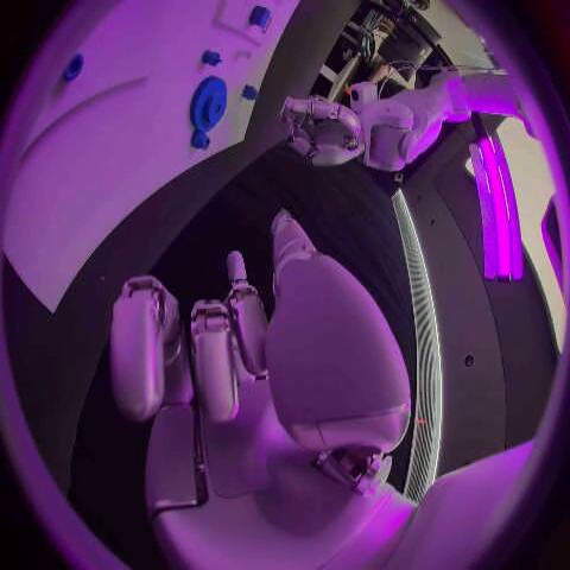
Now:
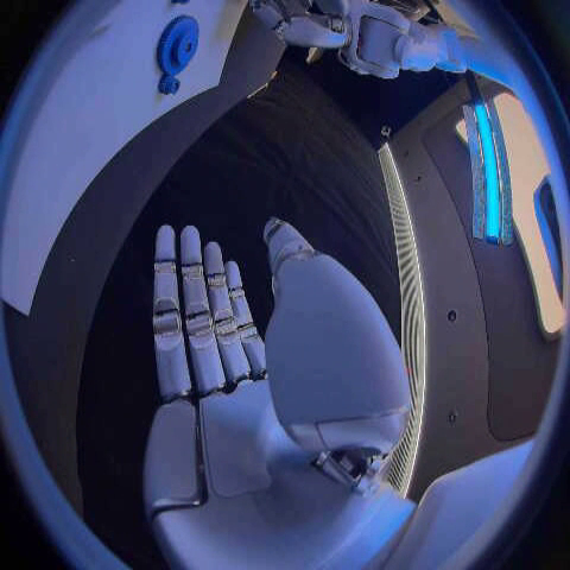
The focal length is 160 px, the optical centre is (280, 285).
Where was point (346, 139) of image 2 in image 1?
[361, 188]
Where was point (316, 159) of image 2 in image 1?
[332, 209]
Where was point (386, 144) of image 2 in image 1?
[399, 190]
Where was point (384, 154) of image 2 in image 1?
[397, 201]
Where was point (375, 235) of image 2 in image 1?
[390, 283]
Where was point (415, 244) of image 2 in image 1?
[430, 290]
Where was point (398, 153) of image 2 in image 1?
[411, 198]
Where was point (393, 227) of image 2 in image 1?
[408, 275]
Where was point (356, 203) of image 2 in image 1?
[371, 251]
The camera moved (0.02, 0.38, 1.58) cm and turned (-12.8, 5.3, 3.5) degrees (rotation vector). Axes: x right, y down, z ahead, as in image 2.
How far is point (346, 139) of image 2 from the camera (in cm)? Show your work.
In image 1: (361, 188)
Lens distortion: too large to triangulate
Estimated depth ≈ 141.3 cm
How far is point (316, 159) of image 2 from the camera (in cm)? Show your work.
In image 1: (332, 209)
Lens distortion: too large to triangulate
Estimated depth ≈ 104.9 cm
